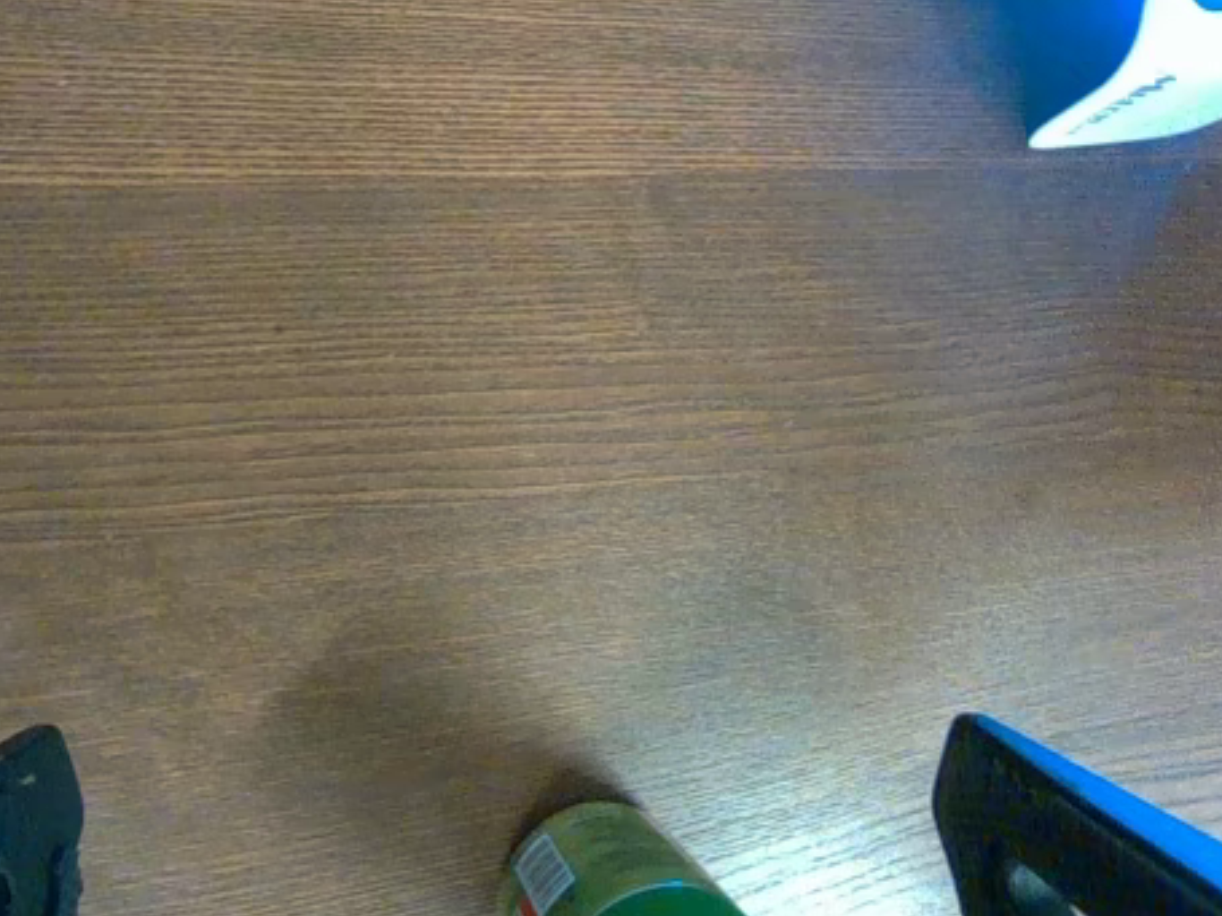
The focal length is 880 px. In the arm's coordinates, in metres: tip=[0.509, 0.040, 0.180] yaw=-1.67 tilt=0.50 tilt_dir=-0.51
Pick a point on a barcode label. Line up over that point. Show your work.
Barcode label: at (543, 874)
Where the gripper would land: (381, 567)
Error right in the image ≈ 0.048 m
Error up in the image ≈ -0.092 m
Image right, in the arm's axes = (cos(yaw), sin(yaw)) = (cos(-1.67), sin(-1.67)) = (-0.099, -0.995)
Image up, in the arm's axes = (-sin(yaw), cos(yaw)) = (0.995, -0.099)
Move = error right · image right + error up · image up = 0.048 · (-0.099, -0.995) + (-0.092) · (0.995, -0.099) = (-0.096, -0.039) m
Goal = tip + move = (0.509, 0.040) + (-0.096, -0.039) = (0.413, 0.001) m
Length of the move = √((-0.096)² + (-0.039)²) = 0.104 m
Already lined up (within 0.02 m)? 0.104 ≥ 0.02, so no
